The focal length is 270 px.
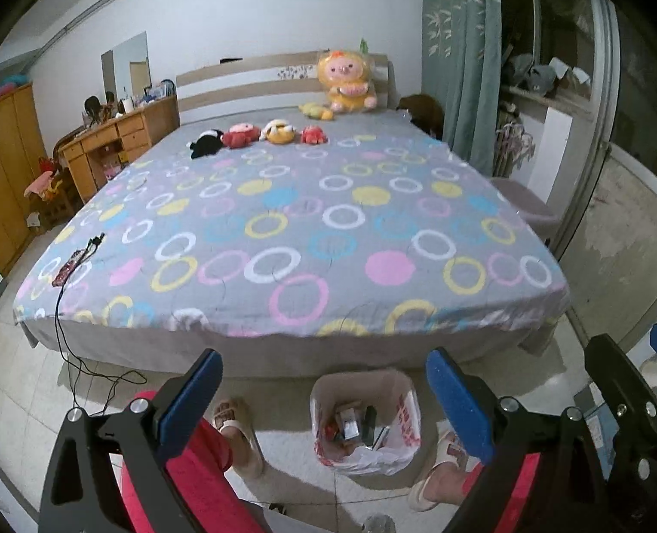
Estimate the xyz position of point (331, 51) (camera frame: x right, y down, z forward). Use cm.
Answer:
(3.2, -159.6, 147.6)

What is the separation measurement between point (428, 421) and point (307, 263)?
1.969 feet

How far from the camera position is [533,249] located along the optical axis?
21.28 inches

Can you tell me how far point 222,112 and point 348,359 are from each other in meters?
2.203

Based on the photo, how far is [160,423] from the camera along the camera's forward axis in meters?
0.059

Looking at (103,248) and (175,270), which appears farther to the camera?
(103,248)

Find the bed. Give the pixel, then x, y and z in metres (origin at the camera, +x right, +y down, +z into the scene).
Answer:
(293,229), at (-0.081, -0.086, 0.596)

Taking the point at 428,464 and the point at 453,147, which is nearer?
the point at 428,464

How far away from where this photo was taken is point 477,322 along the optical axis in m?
0.442

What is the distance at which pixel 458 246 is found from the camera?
21.49 inches

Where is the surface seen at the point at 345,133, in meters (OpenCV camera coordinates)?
(0.086, -0.682, 1.228)

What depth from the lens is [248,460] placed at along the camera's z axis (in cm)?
53.3

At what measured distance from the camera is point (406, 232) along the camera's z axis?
58.3 centimetres

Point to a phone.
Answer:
[68,267]

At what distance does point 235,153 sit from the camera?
1061 millimetres

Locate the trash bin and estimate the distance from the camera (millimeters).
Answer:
(364,421), 616 millimeters

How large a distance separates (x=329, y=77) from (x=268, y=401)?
1932mm

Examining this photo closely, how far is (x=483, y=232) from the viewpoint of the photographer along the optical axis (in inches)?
23.02

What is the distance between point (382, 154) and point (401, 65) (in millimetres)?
1438

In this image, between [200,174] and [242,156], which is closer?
[200,174]
